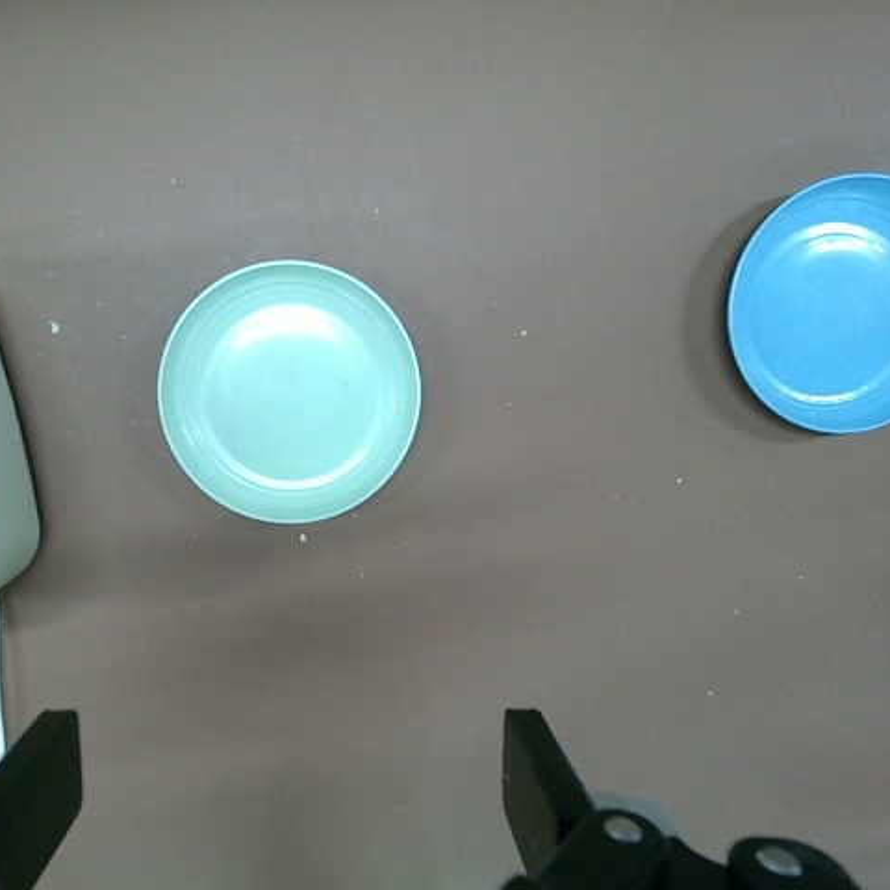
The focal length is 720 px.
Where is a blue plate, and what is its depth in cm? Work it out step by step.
Pixel: (831, 301)
Edge pixels: (826, 178), (826, 432)
Size in pixels = 432 - 178 = 254 px
Physical size ≈ 19.6 cm
Distance from the camera = focal length · physical size / size in pixels = 720 · 19.6 / 254 = 55.6 cm
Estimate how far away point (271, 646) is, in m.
0.598
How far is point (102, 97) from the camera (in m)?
0.532
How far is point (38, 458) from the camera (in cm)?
56.7
